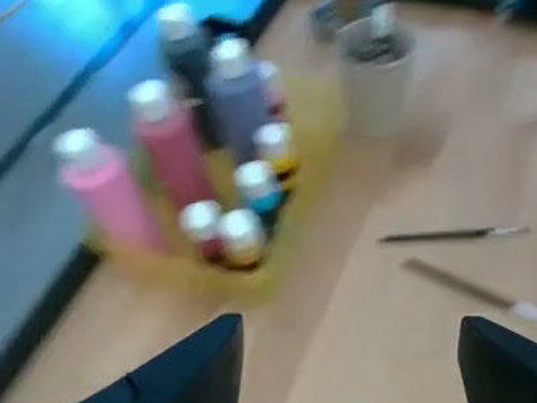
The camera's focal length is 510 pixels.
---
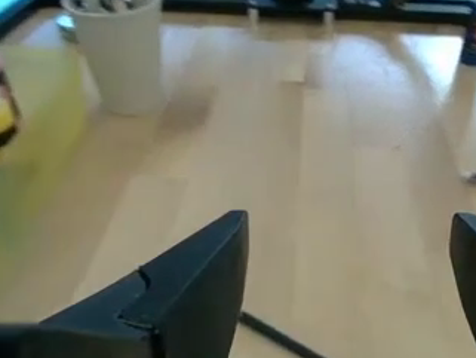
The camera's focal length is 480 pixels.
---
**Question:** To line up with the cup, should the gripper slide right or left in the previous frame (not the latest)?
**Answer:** right

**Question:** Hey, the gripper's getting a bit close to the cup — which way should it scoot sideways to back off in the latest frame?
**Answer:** right

